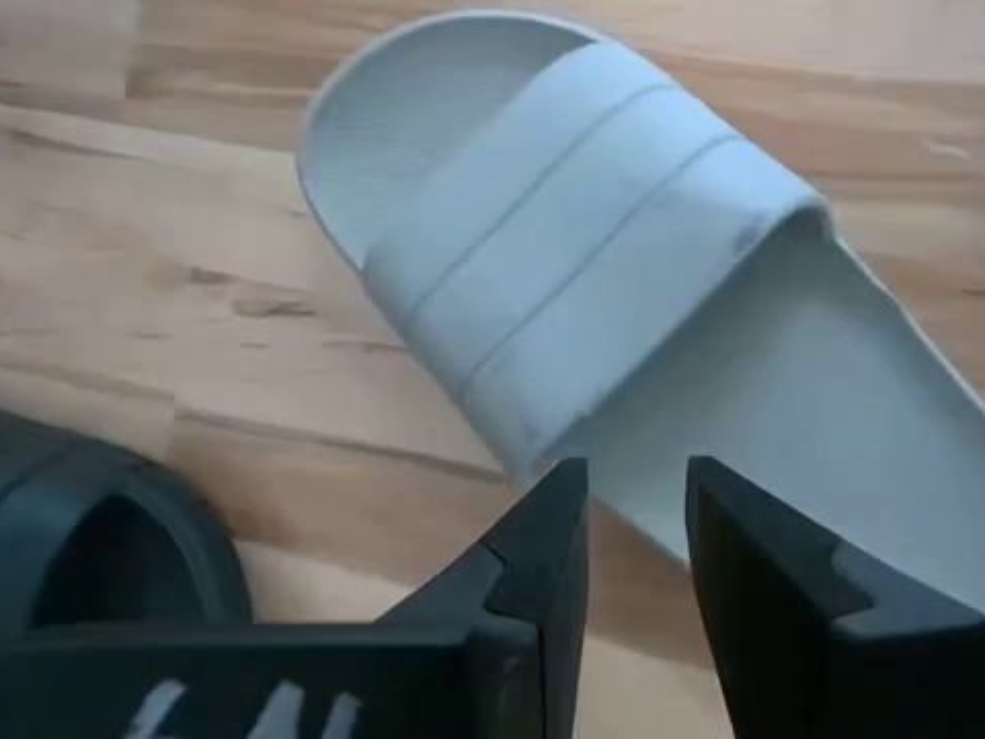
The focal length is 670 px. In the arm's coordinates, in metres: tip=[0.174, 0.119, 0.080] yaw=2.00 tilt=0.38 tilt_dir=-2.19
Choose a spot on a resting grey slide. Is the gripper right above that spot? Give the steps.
Resting grey slide: at (639, 308)
Where the gripper would land: (668, 440)
Gap right in the picture ~ -0.005 m
Gap up in the picture ~ 0.031 m
Picture right, in the arm's axes = (cos(yaw), sin(yaw)) = (cos(2.00), sin(2.00)) = (-0.416, 0.909)
Picture up, in the arm's axes = (-sin(yaw), cos(yaw)) = (-0.909, -0.416)
Move = gap right * picture right + gap up * picture up = -0.005 * (-0.416, 0.909) + 0.031 * (-0.909, -0.416) = (-0.026, -0.017) m
Target = tip + move = (0.174, 0.119) + (-0.026, -0.017) = (0.148, 0.102) m
Length of the move = sqrt((-0.026)**2 + (-0.017)**2) = 0.031 m
Lined up (within 0.02 m)? 0.031 >= 0.02, so no
